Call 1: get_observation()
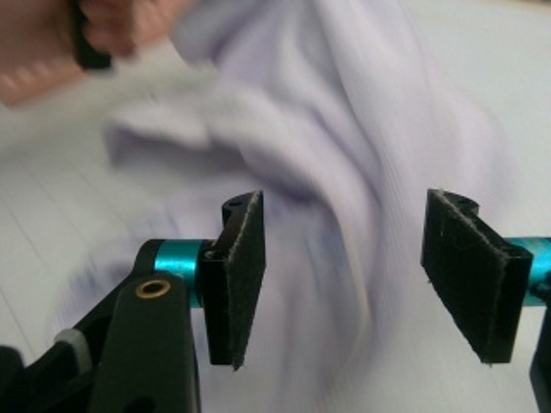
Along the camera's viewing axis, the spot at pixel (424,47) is 317 mm out.
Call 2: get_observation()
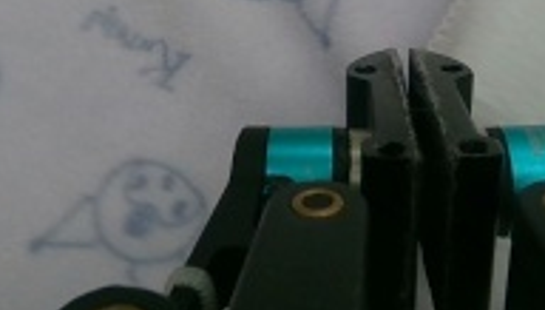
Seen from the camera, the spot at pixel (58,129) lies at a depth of 125 mm.
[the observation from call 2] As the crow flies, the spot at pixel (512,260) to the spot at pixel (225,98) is 66 mm.
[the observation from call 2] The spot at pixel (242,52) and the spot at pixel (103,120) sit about 30 mm from each other.
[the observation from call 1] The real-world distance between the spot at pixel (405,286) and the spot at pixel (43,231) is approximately 216 mm.
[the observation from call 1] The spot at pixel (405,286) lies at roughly 176 mm from the camera.
